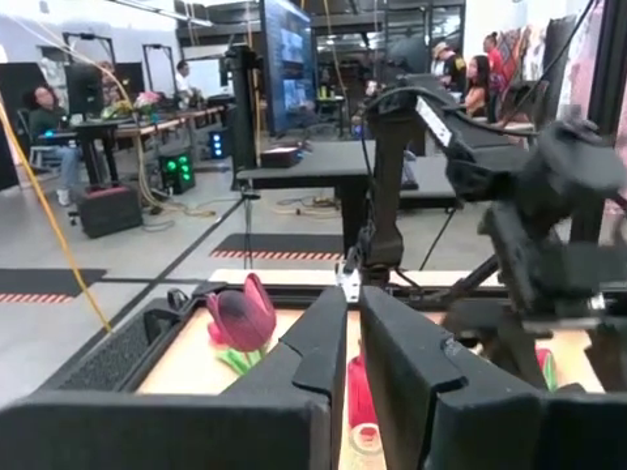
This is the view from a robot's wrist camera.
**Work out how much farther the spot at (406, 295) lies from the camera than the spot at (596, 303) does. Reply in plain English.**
Something like 483 mm.

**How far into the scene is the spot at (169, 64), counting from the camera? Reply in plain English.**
I'd estimate 5499 mm.

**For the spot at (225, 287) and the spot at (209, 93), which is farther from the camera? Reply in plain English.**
The spot at (209, 93) is the more distant one.

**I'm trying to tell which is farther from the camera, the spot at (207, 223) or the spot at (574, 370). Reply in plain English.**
The spot at (207, 223) is the farther one.

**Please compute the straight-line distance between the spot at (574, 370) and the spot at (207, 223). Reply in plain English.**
I get 3715 mm.

